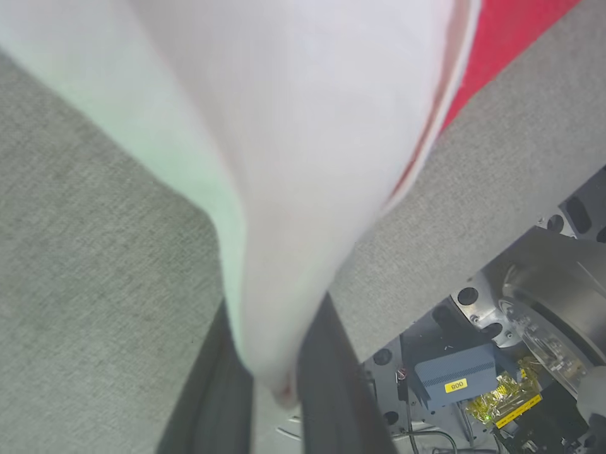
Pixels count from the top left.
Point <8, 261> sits 0.11 metres from the camera.
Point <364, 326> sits 0.15 metres from the camera.
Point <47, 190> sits 0.10 metres from the camera.
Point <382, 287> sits 0.14 metres from the camera.
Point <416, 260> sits 0.14 metres from the camera.
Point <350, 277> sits 0.14 metres from the camera.
